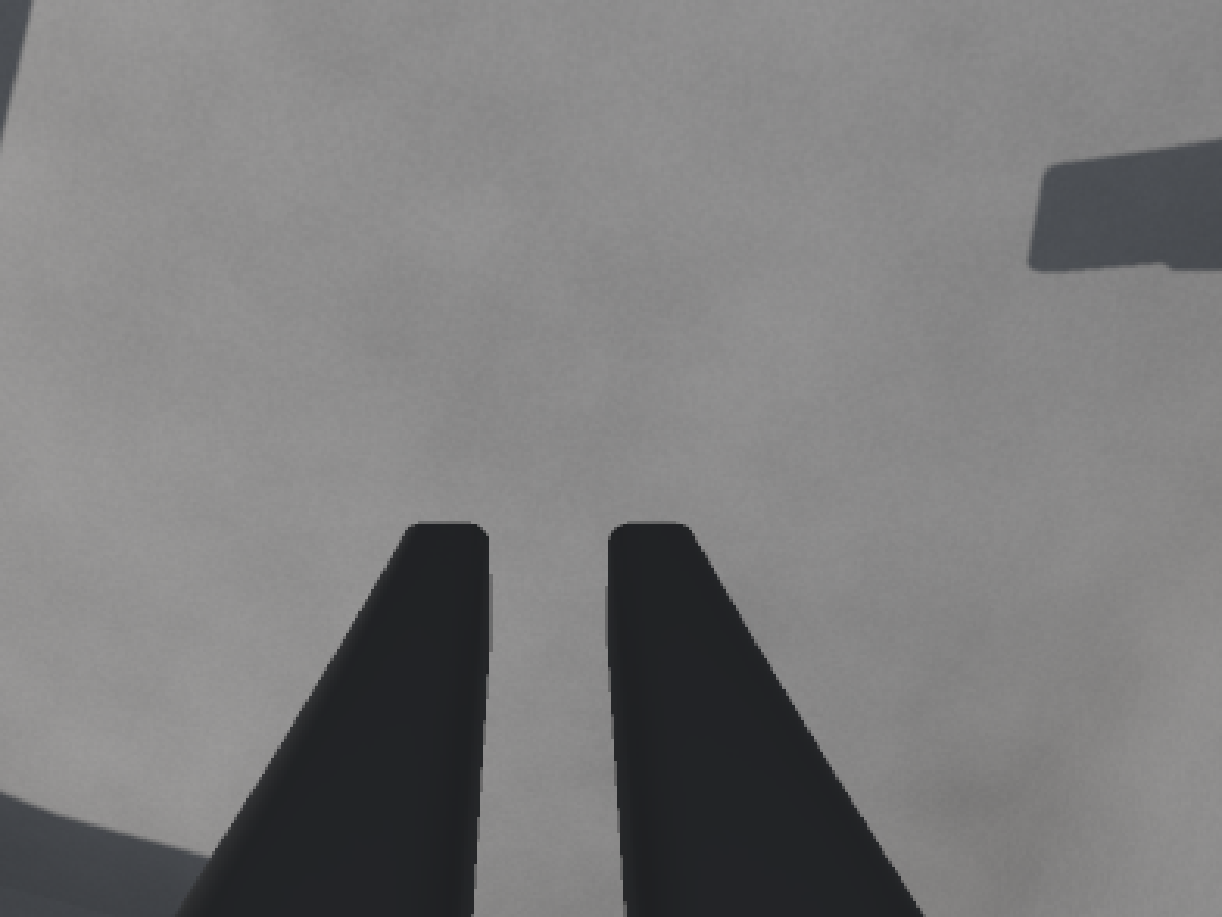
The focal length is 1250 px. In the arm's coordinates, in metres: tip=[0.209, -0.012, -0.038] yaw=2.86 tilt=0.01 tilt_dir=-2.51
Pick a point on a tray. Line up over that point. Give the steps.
Tray: pixel (540, 279)
Going straight down, the gripper lands at: (546, 282)
Error right in the picture ≈ -0.001 m
Error up in the picture ≈ 0.001 m
Picture right, in the arm's axes = (cos(yaw), sin(yaw)) = (cos(2.86), sin(2.86)) = (-0.961, 0.278)
Picture up, in the arm's axes = (-sin(yaw), cos(yaw)) = (-0.278, -0.961)
Move = error right · picture right + error up · picture up = -0.001 · (-0.961, 0.278) + 0.001 · (-0.278, -0.961) = (0.001, -0.001) m
New position = tip + move = (0.209, -0.012) + (0.001, -0.001) = (0.210, -0.013) m
Length of the move = √(0.001² + (-0.001)²) = 0.001 m
Lined up to begin with (within 0.02 m)? 0.001 < 0.02, so yes
